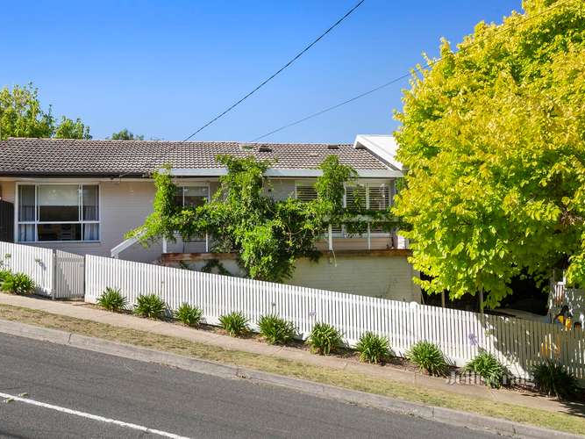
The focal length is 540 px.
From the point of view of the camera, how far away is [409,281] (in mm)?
16525

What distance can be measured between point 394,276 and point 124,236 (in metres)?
7.93

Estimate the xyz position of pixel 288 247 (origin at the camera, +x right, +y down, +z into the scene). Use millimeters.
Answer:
(-120, 743, 14603)

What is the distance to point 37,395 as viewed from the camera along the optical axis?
672 centimetres

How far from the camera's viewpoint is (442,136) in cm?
991

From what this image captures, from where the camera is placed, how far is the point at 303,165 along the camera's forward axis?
18.2 metres

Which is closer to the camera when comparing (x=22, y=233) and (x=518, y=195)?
(x=518, y=195)

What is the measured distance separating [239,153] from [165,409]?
1392cm

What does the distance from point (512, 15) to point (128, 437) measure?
1219 centimetres

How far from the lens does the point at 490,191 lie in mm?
8560

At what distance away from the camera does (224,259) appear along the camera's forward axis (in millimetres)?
14819

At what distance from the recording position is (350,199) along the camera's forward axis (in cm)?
1841

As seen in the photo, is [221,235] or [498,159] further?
[221,235]

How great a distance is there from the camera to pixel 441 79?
1247cm

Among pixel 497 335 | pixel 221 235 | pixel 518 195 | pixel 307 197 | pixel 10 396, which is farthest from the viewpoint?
pixel 307 197

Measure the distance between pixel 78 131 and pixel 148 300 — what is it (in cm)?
2659

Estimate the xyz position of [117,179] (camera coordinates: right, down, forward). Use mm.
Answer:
(-5467, -1243, 16814)

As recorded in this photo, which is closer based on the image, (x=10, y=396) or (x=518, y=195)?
(x=10, y=396)

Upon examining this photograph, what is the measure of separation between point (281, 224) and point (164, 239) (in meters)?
3.22

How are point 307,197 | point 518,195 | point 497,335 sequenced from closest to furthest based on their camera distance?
point 518,195 < point 497,335 < point 307,197

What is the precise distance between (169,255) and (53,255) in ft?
9.48

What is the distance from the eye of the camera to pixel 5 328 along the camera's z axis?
9.94 meters

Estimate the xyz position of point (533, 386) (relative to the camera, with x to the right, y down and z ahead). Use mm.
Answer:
(4809, 3334, 10960)
